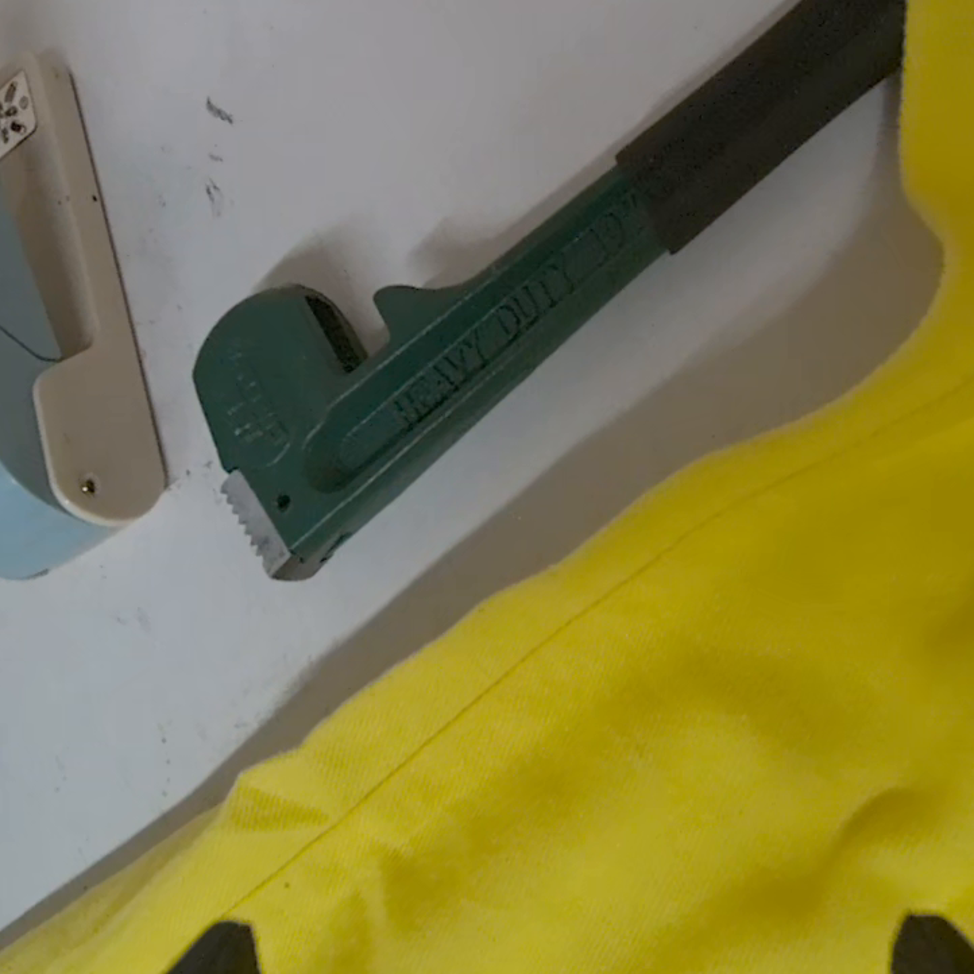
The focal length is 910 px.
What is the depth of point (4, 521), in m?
0.221
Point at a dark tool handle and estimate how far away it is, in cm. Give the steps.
Location: (826, 53)
Edge pixels: (761, 35), (834, 117)
Apparent size = √((834 - 761)² + (117 - 35)²) = 110 px
Actual size ≈ 2.1 cm
Depth = focal length · actual size / apparent size = 910 · 2.1 / 110 = 17.4 cm
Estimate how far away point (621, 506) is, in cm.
20.0
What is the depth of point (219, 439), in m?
0.220
